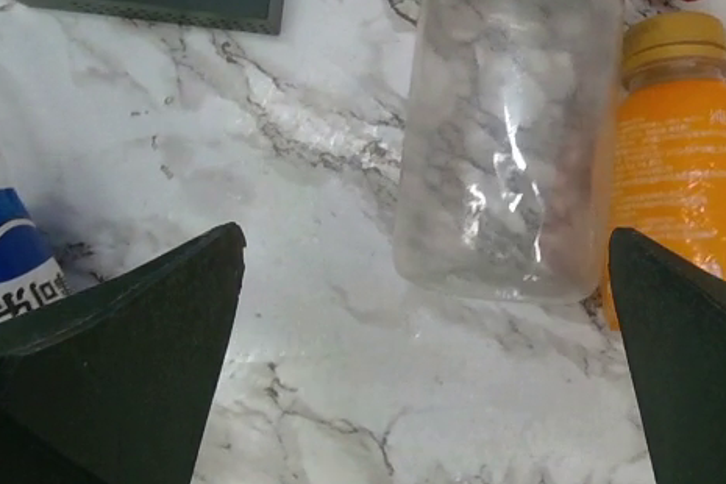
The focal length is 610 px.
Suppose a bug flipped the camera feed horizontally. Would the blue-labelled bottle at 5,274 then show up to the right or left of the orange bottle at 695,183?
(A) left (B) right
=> B
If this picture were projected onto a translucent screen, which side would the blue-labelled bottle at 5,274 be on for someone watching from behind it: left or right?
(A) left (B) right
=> B
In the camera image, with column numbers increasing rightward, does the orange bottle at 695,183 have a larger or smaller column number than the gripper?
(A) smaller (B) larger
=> B
